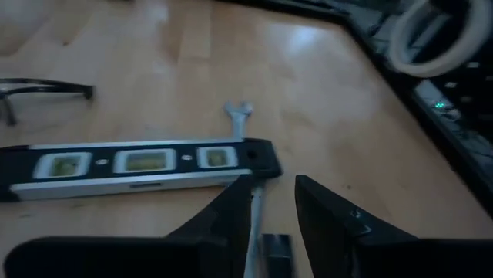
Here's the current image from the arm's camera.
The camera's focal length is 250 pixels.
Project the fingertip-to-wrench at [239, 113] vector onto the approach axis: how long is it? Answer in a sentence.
The wrench at [239, 113] is 18.4 centimeters ahead.
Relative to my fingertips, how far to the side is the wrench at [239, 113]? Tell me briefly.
Maybe 2.2 centimeters left.
